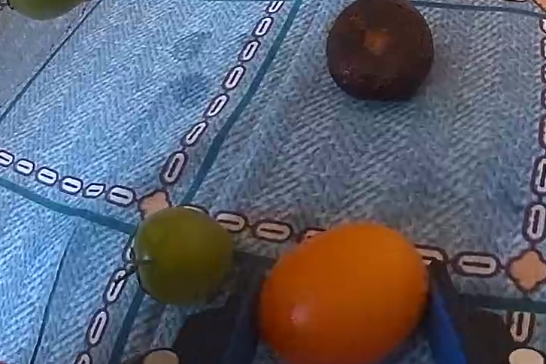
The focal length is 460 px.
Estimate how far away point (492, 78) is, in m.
0.167
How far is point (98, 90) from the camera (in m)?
0.198
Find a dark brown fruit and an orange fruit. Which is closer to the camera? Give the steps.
Dark brown fruit: at (380, 44), depth: about 15.7 cm
Orange fruit: at (342, 298), depth: about 10.0 cm
Depths: 10.0 < 15.7
Answer: orange fruit
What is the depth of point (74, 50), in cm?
21.9
